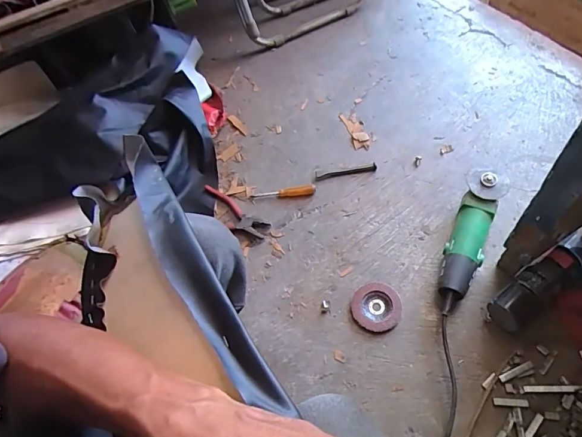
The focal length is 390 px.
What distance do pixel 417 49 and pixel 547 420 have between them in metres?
0.924

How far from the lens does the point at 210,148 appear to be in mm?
907

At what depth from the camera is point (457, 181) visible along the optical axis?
0.814 m

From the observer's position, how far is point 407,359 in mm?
654

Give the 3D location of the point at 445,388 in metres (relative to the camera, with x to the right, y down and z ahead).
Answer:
(0.253, 0.277, 0.618)

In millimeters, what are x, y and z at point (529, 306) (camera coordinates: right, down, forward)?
(397, 146, 618)

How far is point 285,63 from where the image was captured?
108.6cm

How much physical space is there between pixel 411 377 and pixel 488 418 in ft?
0.419

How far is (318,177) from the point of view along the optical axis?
866 millimetres

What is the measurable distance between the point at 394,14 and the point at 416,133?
48.5cm

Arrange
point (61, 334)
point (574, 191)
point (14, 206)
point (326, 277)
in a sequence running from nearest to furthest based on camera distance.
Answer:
point (61, 334) → point (574, 191) → point (326, 277) → point (14, 206)

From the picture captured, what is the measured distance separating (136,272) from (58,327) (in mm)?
89

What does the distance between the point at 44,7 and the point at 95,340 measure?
2.677 feet

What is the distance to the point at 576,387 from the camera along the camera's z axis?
0.572 metres

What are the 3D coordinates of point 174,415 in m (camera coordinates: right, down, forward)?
(-0.077, 0.133, 0.272)

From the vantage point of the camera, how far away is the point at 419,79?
1.005 m

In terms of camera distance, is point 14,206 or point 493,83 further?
point 493,83

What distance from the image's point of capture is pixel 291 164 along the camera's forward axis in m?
0.892

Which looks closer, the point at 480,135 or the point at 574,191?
the point at 574,191

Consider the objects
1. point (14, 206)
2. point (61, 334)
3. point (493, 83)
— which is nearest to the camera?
point (61, 334)

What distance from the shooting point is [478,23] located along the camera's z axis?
1095 millimetres

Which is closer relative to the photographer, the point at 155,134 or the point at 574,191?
the point at 574,191

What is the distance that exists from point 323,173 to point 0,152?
2.269 ft
